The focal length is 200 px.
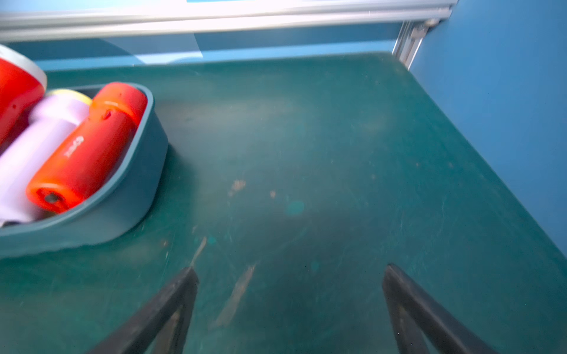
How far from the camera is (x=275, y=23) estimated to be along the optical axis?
1.174ft

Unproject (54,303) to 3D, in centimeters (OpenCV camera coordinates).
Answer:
(-18.9, 10.3, 16.5)

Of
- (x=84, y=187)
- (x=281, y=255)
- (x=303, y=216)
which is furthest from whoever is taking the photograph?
(x=303, y=216)

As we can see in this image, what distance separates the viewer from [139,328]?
63mm

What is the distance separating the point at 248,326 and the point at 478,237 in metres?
0.237

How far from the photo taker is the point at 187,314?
90mm

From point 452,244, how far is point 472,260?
0.018m

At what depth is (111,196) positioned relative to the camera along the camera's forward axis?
0.156m

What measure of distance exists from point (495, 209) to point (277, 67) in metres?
0.389

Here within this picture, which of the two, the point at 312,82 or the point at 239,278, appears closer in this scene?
the point at 239,278

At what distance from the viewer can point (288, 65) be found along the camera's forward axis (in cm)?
40.9

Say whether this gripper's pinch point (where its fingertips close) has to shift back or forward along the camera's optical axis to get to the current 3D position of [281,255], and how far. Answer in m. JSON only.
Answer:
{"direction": "forward", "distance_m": 0.095}

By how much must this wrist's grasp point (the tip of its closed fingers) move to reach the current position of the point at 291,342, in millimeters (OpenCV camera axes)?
(2, 72, 57)

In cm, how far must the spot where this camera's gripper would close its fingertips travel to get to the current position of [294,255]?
9.9

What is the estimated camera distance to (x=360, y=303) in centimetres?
16.7

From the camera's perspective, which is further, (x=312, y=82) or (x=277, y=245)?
(x=312, y=82)

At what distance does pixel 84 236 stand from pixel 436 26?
59.2 cm

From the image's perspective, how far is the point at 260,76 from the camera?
1.263 ft

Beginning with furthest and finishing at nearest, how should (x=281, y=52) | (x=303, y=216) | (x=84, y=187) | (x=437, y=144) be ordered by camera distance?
(x=281, y=52) > (x=437, y=144) > (x=303, y=216) > (x=84, y=187)

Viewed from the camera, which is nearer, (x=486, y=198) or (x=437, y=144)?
(x=486, y=198)

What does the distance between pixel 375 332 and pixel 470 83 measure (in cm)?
36.1

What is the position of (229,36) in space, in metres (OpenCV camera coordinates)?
(-0.104, -0.250, 0.396)

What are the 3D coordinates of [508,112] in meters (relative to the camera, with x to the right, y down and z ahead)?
(0.296, -0.071, 0.259)

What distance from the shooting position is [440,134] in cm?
29.3

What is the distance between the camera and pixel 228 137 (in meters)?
0.285

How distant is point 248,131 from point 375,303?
0.238 metres

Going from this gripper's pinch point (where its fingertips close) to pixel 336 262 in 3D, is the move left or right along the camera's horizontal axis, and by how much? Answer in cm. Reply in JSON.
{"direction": "right", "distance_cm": 4.6}
